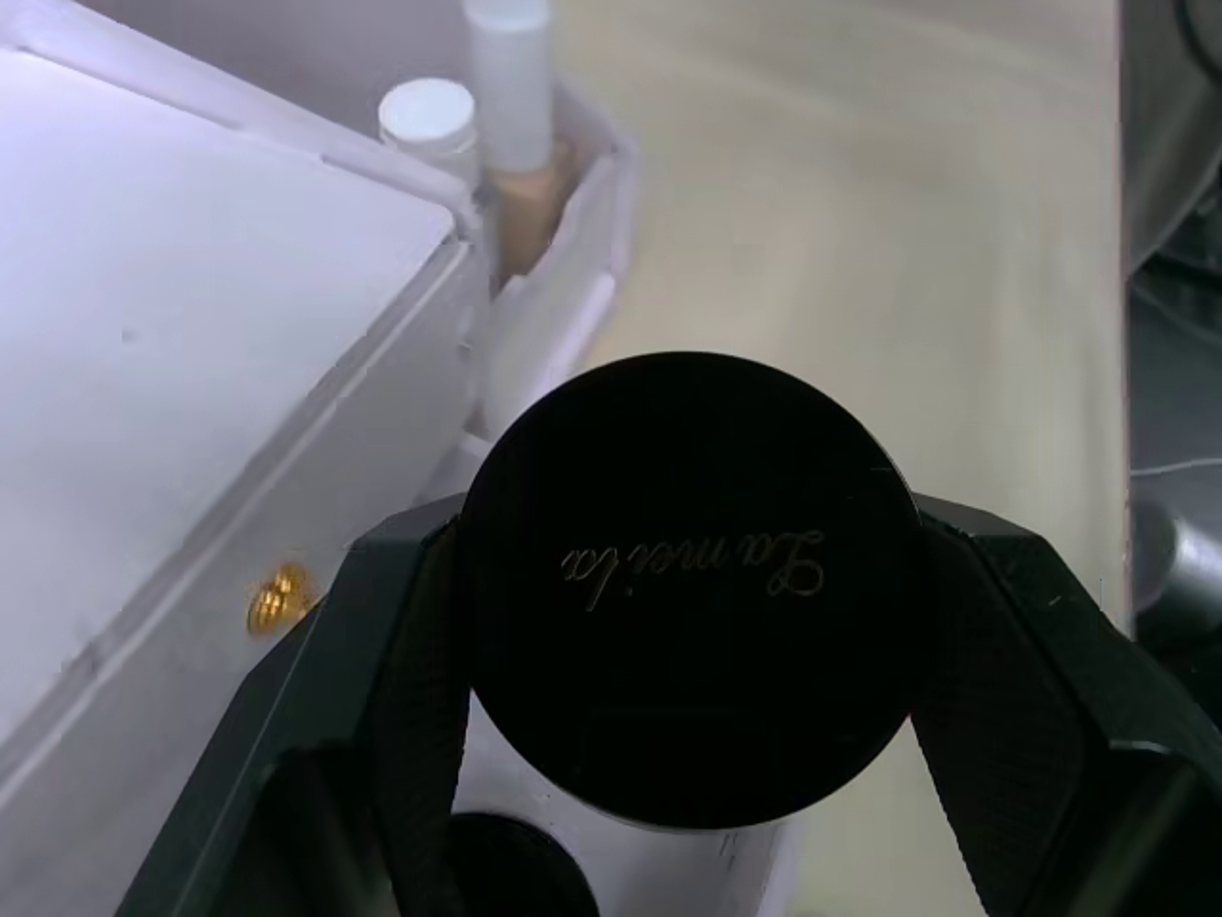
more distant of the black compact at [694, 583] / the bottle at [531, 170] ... bottle
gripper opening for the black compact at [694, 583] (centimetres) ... 5
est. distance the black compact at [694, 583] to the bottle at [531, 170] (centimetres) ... 19
